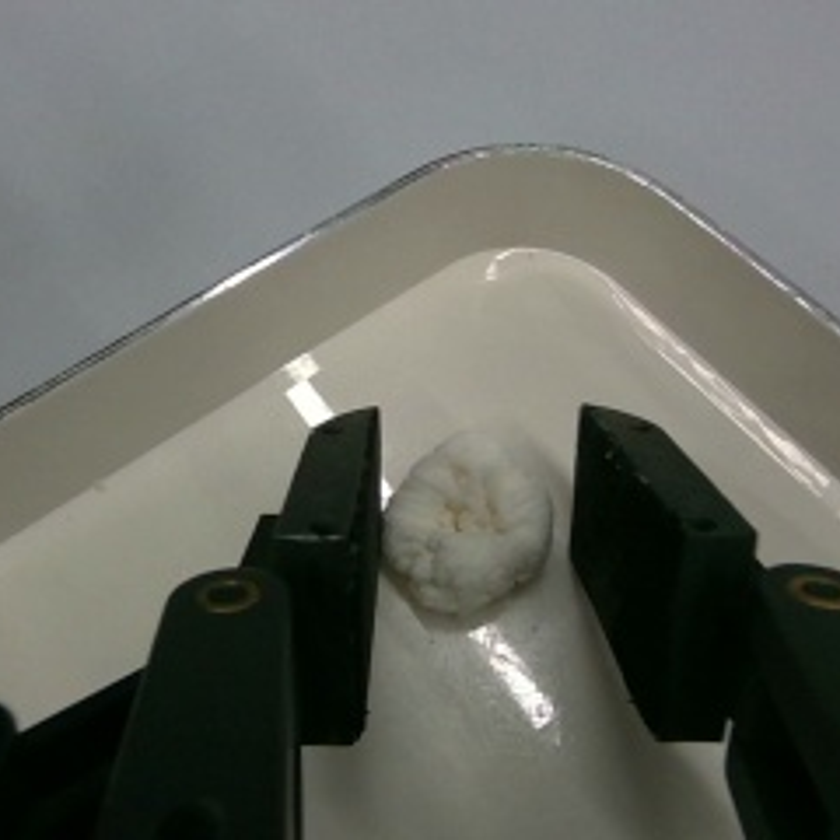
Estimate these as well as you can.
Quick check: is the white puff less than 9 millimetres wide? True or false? false
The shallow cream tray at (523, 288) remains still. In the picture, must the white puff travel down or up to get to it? up
